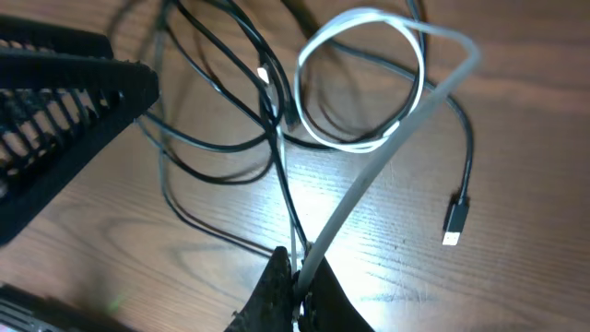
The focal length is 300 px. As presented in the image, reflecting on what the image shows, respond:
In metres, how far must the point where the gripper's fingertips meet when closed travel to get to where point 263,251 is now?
0.241

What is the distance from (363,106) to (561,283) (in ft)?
0.716

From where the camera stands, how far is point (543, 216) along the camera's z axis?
0.771 feet

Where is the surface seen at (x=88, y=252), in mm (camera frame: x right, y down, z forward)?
(-288, 124, 418)

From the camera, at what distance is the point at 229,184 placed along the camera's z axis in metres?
0.316

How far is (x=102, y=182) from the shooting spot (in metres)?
0.373

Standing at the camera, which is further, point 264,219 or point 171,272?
point 171,272

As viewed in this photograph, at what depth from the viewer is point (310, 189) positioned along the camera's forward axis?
0.952ft

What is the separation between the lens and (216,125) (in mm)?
303

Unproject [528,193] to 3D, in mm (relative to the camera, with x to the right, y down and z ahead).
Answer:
(187, 23, 234)

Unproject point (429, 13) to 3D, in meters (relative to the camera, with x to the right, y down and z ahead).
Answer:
(0.103, -0.114, 0.223)

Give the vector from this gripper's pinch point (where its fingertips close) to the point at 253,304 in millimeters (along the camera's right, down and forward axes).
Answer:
(-8, -6, -34)

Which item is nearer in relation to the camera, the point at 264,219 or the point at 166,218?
the point at 264,219

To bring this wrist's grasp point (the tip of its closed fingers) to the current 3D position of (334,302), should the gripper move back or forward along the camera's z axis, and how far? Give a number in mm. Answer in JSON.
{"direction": "back", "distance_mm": 34}

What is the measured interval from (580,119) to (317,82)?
19.5 cm

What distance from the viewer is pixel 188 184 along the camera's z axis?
33.3 centimetres

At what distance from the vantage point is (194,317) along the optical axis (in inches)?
15.29

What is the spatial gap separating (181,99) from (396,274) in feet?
0.907

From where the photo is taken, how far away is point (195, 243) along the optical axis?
1.158ft

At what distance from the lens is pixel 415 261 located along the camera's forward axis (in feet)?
0.908

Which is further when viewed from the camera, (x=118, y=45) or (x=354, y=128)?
(x=118, y=45)

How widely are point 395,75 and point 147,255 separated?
1.178 ft

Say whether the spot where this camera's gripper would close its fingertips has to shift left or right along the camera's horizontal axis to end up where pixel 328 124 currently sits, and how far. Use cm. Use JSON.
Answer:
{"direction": "right", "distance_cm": 3.3}

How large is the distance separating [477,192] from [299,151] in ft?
0.509

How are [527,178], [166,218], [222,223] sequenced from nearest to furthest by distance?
1. [527,178]
2. [222,223]
3. [166,218]

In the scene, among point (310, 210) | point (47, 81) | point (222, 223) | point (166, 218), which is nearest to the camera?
point (47, 81)

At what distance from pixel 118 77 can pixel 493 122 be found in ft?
0.821
